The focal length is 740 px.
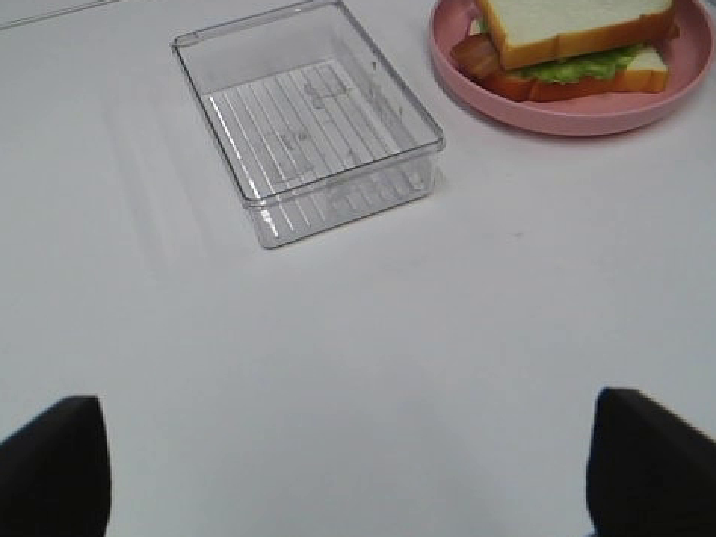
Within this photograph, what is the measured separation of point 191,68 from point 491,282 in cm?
28.0

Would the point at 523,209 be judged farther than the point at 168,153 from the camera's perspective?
No

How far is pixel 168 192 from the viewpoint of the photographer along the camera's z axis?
1.666 ft

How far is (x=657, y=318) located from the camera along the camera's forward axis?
42.9 centimetres

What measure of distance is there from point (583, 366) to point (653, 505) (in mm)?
321

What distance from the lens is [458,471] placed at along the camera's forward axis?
1.230 ft

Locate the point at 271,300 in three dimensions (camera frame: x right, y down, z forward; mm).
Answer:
(-52, 19, 446)

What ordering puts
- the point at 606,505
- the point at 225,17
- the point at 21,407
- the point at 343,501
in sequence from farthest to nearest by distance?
the point at 225,17, the point at 21,407, the point at 343,501, the point at 606,505

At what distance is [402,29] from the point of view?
62.0cm

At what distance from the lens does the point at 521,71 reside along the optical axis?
534 mm

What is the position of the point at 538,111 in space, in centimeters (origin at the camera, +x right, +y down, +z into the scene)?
(12.2, -10.7, 50.6)

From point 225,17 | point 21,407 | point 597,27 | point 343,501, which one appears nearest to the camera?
point 343,501

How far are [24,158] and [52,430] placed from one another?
0.487 meters

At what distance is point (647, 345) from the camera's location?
41.7 centimetres

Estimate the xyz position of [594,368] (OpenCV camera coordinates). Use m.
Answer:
(0.128, 0.054, 0.410)

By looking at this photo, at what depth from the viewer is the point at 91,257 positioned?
0.473 meters

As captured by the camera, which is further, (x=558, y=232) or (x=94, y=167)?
(x=94, y=167)

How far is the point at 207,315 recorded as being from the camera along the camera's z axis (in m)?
0.442

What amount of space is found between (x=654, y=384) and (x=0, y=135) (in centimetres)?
47.7

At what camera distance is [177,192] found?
1.665 ft

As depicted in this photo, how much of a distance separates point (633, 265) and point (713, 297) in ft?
0.152

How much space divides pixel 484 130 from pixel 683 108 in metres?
0.145

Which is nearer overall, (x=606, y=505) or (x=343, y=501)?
(x=606, y=505)
